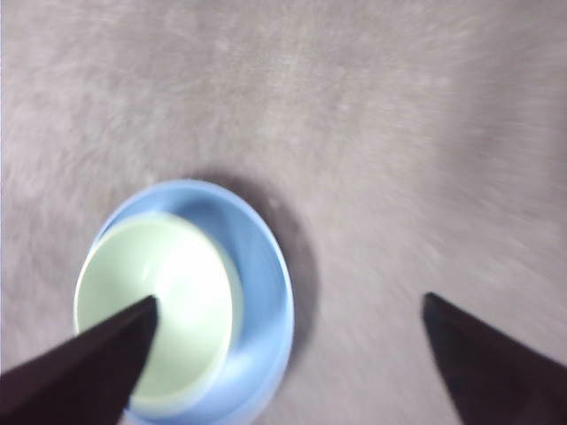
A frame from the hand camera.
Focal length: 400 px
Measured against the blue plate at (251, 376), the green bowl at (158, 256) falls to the left in the image.
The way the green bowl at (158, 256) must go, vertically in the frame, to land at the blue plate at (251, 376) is down.
